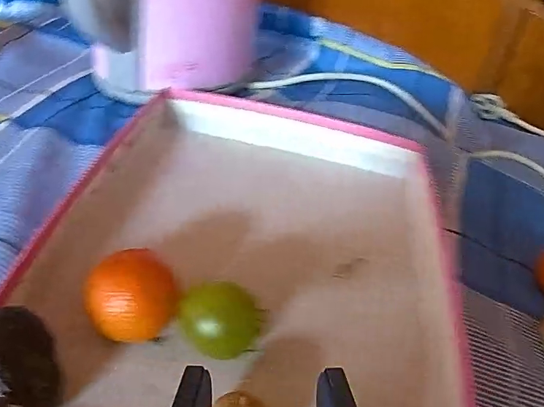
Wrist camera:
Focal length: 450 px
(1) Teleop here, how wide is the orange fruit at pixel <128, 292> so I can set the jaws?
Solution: Around 3.7 centimeters
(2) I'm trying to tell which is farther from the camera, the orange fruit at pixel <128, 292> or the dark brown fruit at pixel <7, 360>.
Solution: The orange fruit
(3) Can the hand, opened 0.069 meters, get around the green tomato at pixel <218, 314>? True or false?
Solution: True
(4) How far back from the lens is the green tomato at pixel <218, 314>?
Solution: Around 16.7 centimeters
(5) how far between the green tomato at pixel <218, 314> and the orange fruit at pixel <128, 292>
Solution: Around 3.5 centimeters
